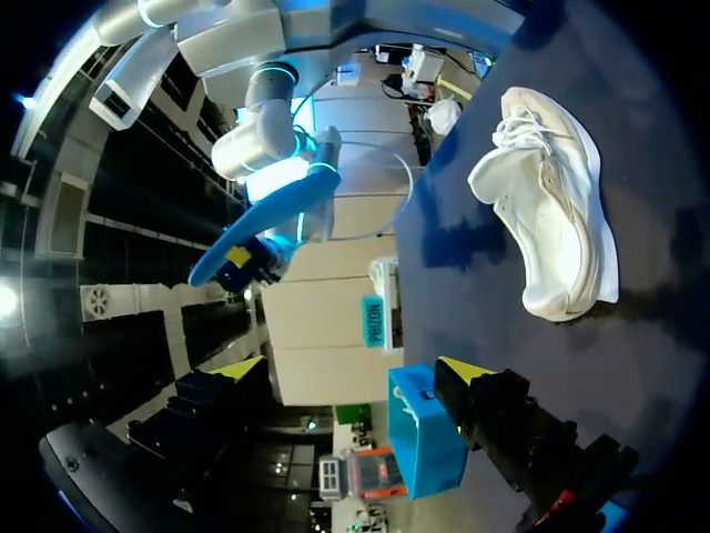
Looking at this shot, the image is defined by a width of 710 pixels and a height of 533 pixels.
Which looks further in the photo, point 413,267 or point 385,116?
point 385,116

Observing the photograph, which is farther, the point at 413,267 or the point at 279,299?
the point at 279,299

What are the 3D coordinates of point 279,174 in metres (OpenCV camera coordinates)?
(-0.635, -0.833, 1.825)

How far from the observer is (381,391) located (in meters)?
2.65

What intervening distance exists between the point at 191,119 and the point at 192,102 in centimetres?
46.4

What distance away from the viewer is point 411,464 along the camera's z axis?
0.53 m

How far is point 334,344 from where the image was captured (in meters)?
2.51

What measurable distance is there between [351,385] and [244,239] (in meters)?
2.71

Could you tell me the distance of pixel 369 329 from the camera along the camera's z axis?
6.241 ft

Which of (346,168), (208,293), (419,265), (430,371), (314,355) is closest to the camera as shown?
(430,371)

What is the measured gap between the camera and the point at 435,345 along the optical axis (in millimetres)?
678

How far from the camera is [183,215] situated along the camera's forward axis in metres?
4.26

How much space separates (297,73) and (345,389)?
2.90m

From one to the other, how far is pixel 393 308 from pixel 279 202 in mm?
1809

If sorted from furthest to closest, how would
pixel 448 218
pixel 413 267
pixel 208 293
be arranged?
pixel 208 293 > pixel 413 267 > pixel 448 218

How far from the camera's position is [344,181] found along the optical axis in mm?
2237

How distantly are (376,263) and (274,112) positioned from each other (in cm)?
159.1

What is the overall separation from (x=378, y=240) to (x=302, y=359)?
1.56 meters

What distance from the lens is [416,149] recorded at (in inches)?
90.42

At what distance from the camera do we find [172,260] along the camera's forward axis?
407.8 centimetres

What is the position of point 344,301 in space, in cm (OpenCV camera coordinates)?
(-8.9, 31.0, 244.6)

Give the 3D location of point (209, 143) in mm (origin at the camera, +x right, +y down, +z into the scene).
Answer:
(-3732, -3322, 4577)

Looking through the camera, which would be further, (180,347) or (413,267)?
(180,347)
